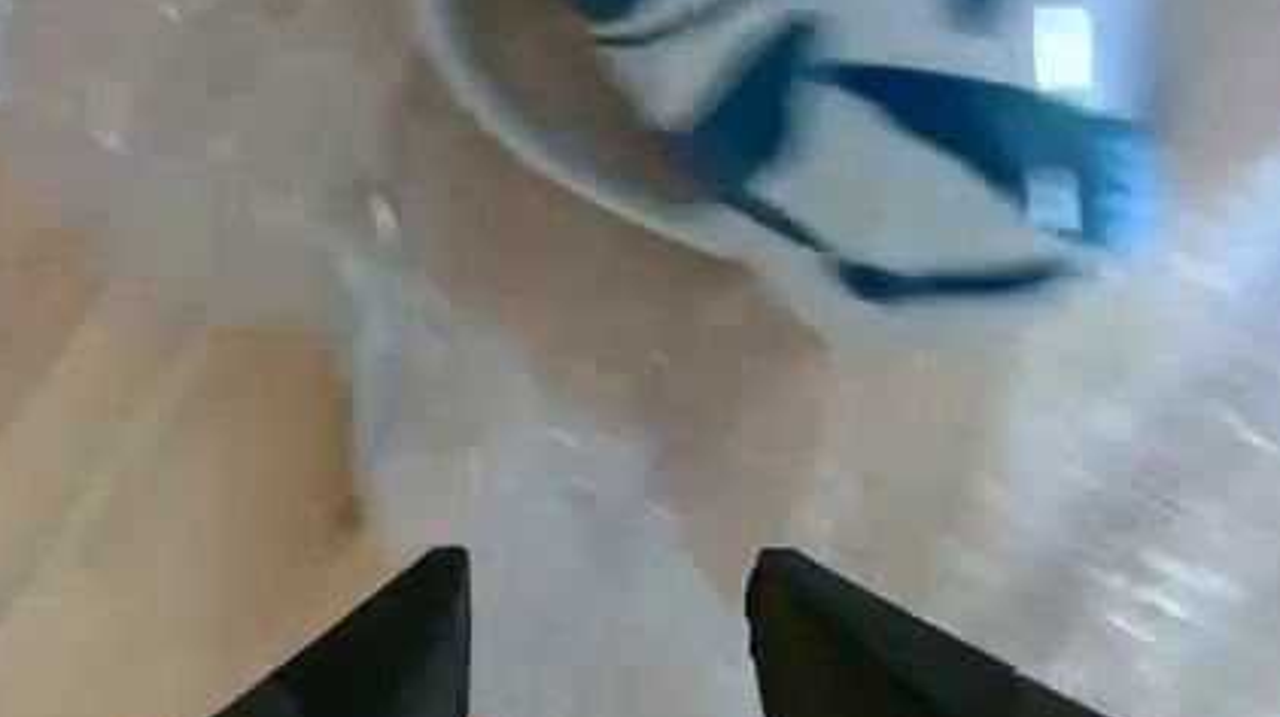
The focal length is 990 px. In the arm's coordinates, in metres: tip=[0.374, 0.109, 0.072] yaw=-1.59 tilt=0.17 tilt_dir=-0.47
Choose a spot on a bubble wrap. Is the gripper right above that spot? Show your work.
Bubble wrap: at (1172, 484)
Spot straight below the gripper: (554, 423)
Offset right in the image ≈ 0.148 m
Offset up in the image ≈ -0.018 m
Image right, in the arm's axes = (cos(yaw), sin(yaw)) = (cos(-1.59), sin(-1.59)) = (-0.019, -1.000)
Image up, in the arm's axes = (-sin(yaw), cos(yaw)) = (1.000, -0.019)
Move = offset right · image right + offset up · image up = 0.148 · (-0.019, -1.000) + (-0.018) · (1.000, -0.019) = (-0.021, -0.148) m
New position = tip + move = (0.374, 0.109) + (-0.021, -0.148) = (0.353, -0.039) m
Distance to move = √((-0.021)² + (-0.148)²) = 0.149 m
Lined up (within 0.02 m)? 0.149 ≥ 0.02, so no
